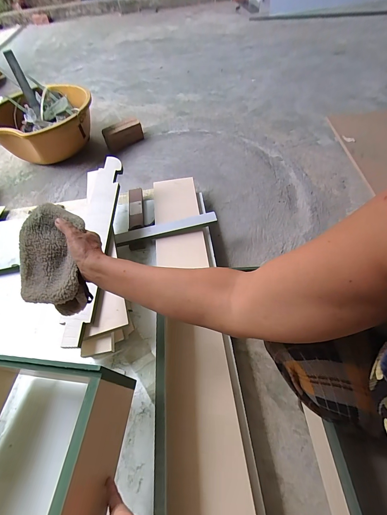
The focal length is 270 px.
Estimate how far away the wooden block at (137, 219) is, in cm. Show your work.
Edges: (135, 188), (137, 249)
Actual size ≈ 18.7 cm
Size in the image = √((137 − 135)² + (249 − 188)²) = 61 px
Depth = focal length × actual size ÷ size in the image = 270 × 18.7 ÷ 61 = 82.8 cm
